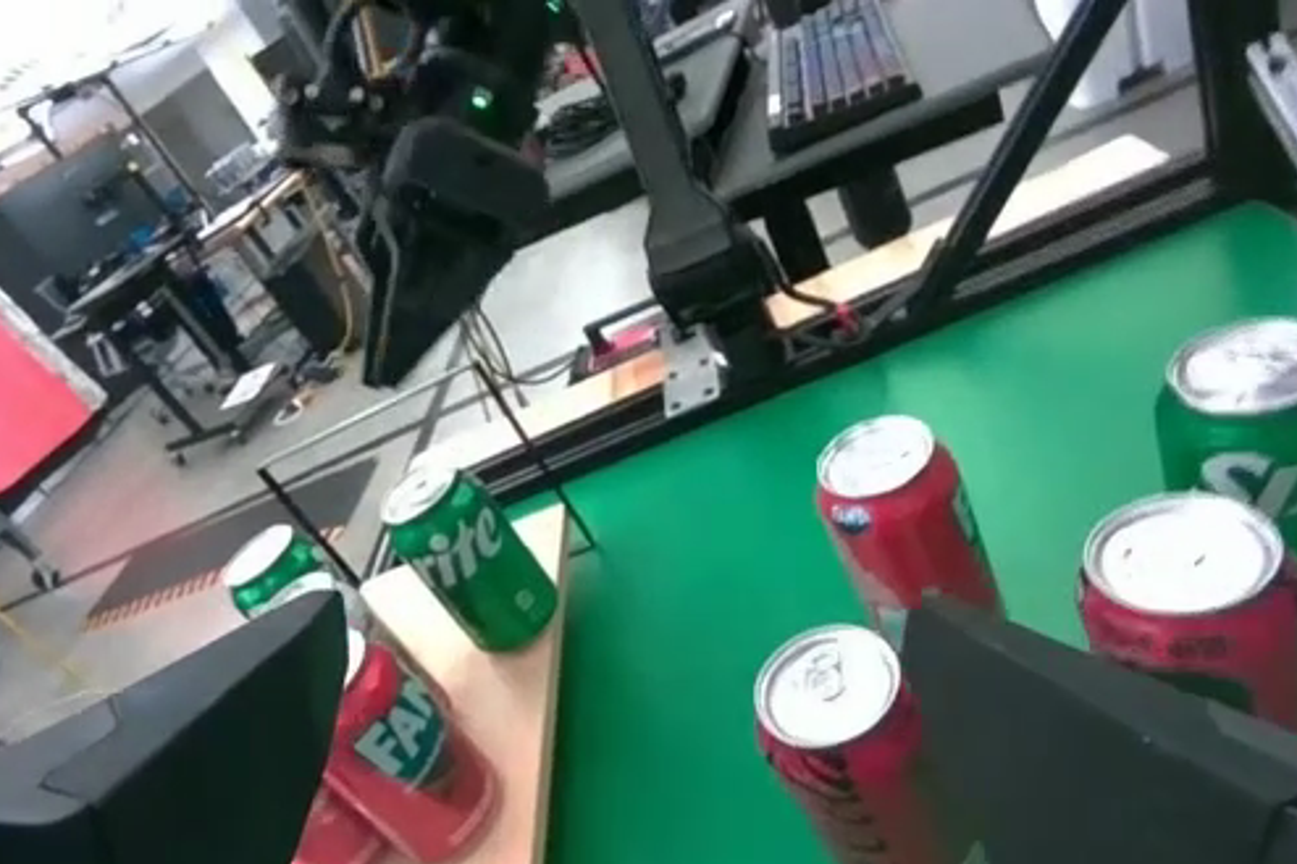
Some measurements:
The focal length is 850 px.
If this photo were mirrored left-to-right, would the green Sprite can seen at (458, 542) appear on the right or left of the red can seen at (1193, 581)?
1. right
2. left
1
Starting at the camera, which would the arm touch after the longer straight move, the green Sprite can seen at (458, 542) or the red can seen at (1193, 581)?
1. the green Sprite can
2. the red can
1
Suppose you list the objects from nearest to farthest relative to the camera. Is the red can seen at (1193, 581) listed later than the green Sprite can seen at (458, 542)?
1. no
2. yes
1
Someone behind the camera is looking at the green Sprite can seen at (458, 542). Which way should they turn their head to see the red can seen at (1193, 581), right or left?
1. right
2. left
1
